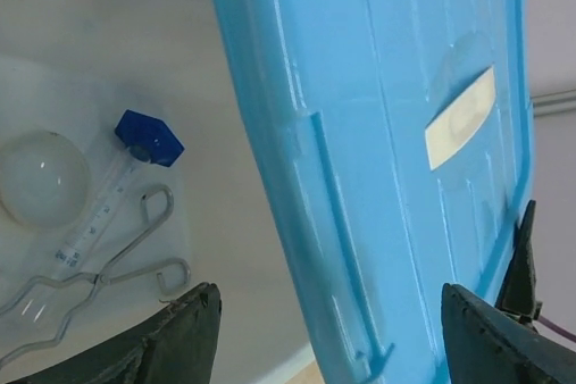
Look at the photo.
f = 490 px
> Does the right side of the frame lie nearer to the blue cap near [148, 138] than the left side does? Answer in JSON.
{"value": "no"}
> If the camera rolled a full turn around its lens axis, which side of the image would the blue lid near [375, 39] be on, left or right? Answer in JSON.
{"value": "right"}
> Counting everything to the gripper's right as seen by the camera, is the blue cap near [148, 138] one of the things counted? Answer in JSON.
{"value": "no"}
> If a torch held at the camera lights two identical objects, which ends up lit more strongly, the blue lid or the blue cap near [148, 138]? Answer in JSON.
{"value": "the blue lid"}
